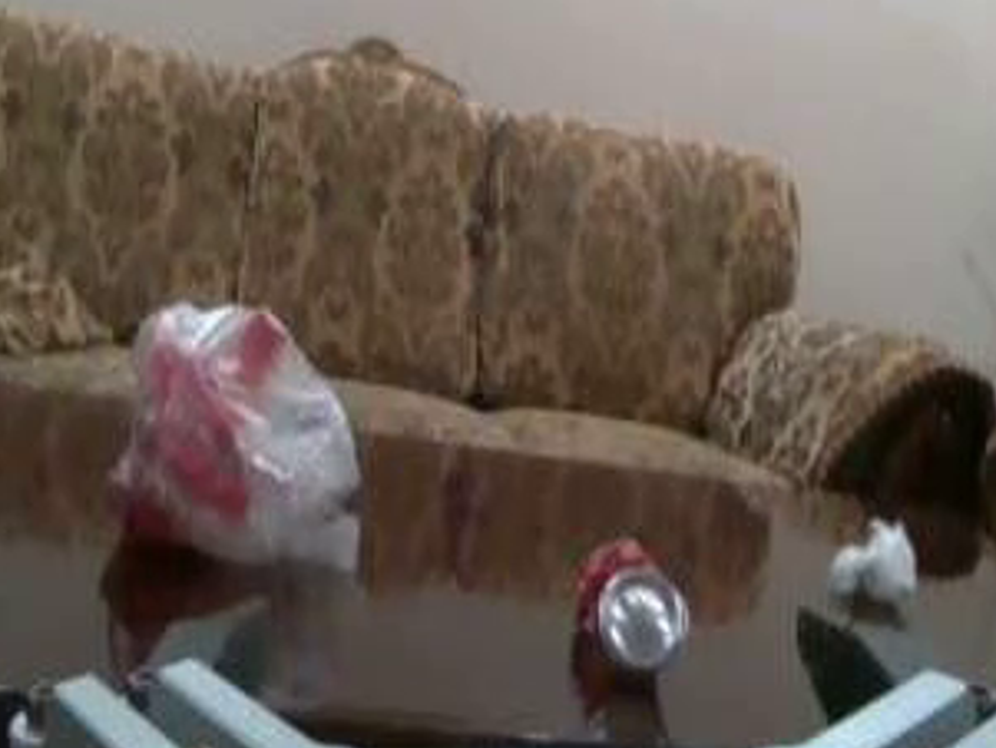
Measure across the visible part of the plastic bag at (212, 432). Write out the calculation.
Actual span ≈ 16.2 cm
Opposite edges: (134, 426), (352, 444)
Span in the image = √((352 - 134)² + (444 - 426)²) = 219 px
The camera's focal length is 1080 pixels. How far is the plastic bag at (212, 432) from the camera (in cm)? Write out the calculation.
Distance = focal length × actual span / span in the image = 1080 × 16.2 / 219 = 79.9 cm
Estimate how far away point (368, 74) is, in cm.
249.2
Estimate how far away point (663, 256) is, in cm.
249.9
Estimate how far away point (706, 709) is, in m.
0.677
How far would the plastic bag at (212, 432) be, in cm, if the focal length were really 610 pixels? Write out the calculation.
Distance = focal length × actual span / span in the image = 610 × 16.2 / 219 = 45.1 cm
